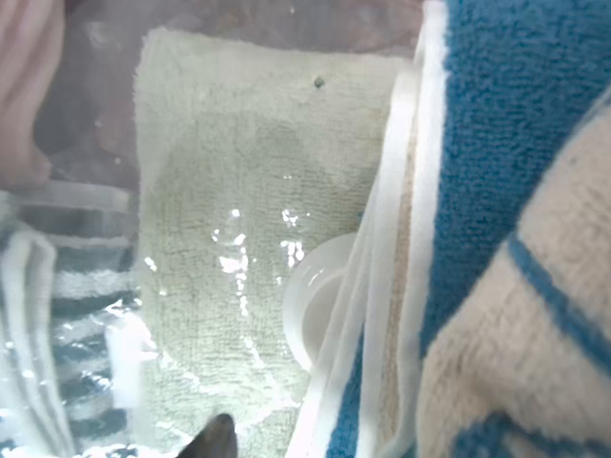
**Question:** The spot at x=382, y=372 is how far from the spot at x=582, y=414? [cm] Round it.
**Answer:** approximately 6 cm

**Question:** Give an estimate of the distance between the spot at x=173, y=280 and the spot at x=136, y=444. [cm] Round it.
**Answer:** approximately 6 cm

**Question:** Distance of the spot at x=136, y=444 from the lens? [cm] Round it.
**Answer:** approximately 17 cm

